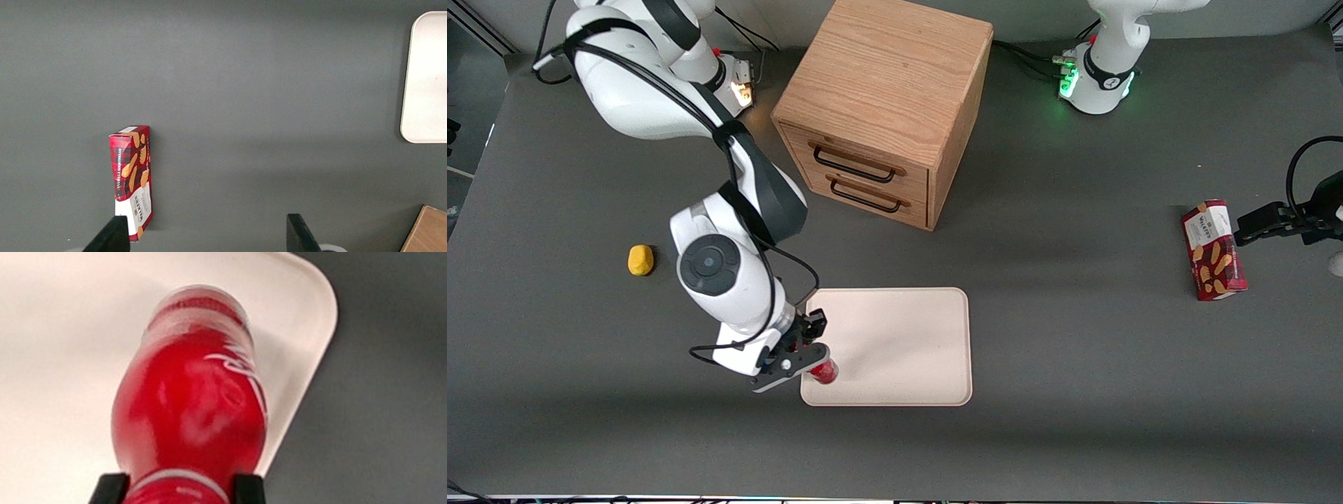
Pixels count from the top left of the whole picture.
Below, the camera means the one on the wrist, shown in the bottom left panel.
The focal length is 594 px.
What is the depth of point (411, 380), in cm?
37.1
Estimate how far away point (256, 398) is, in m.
0.16
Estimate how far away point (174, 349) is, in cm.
16.7
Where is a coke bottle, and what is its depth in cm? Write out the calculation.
Location: (184, 404)
Edges: (117, 459), (260, 459)
Size in pixels = 260 - 117 = 143 px
Physical size ≈ 3.7 cm
Distance = focal length · physical size / size in pixels = 594 · 3.7 / 143 = 15.4 cm
